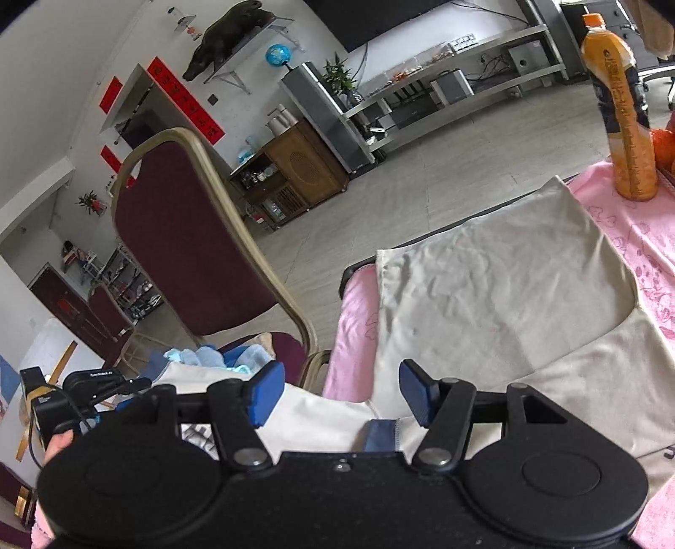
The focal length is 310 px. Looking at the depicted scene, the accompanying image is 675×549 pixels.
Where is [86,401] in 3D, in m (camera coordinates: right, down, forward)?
(-0.289, 0.121, 0.247)

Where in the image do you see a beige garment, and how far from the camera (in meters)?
[506,295], 0.384 meters

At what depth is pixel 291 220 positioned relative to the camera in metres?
2.471

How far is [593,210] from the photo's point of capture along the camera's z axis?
367 millimetres

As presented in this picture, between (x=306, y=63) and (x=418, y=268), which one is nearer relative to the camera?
(x=418, y=268)

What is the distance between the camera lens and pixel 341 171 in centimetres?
222.0

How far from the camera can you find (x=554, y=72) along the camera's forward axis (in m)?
1.396

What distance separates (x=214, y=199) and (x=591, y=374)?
602mm

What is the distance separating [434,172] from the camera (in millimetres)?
1604

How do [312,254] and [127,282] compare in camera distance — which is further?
[127,282]

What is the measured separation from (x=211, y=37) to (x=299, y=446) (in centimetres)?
246.1

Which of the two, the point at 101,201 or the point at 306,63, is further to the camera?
the point at 101,201

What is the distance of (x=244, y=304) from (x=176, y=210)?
0.238 m

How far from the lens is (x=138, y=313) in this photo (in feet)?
12.507

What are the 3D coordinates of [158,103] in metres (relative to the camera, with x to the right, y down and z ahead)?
(-1.788, -1.822, 2.220)

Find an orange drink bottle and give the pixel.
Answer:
(624,105)

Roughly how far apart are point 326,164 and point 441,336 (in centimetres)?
197.3

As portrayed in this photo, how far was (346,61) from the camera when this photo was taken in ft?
5.850

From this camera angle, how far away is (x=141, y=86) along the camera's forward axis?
208.3cm

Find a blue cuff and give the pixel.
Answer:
(379, 435)

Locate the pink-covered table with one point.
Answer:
(632, 237)
